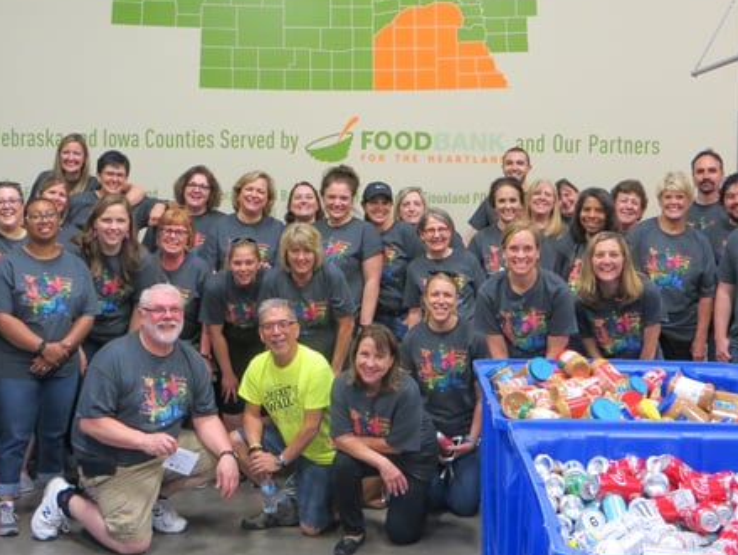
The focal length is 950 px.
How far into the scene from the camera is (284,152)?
641cm

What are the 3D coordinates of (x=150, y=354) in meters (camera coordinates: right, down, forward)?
(-0.88, 0.31, 3.82)

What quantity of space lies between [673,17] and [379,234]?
2.85 m

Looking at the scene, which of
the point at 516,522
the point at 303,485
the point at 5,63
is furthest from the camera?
the point at 5,63

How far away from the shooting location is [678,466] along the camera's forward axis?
2313mm

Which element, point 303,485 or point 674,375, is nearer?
point 674,375

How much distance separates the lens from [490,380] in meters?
3.37

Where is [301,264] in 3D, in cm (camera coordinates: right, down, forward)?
(-31, -6, 436)

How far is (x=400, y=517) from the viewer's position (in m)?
3.95

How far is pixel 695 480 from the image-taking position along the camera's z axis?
2.25 m

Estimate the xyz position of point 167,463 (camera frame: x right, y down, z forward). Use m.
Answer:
(-0.85, 0.78, 4.01)

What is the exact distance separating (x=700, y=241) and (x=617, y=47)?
2129 millimetres

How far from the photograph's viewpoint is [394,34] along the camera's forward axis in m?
6.35

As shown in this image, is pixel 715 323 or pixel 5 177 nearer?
pixel 715 323

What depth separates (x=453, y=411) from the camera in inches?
168

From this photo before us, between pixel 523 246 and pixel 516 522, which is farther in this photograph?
pixel 523 246

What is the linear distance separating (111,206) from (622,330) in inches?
92.0

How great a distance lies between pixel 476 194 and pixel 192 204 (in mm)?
2177

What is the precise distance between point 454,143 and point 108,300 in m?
2.85

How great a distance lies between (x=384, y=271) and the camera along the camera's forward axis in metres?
5.05

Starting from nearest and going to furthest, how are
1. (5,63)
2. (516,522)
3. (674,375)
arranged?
(516,522), (674,375), (5,63)

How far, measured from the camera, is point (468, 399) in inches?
168

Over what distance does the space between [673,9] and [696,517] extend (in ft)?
16.4
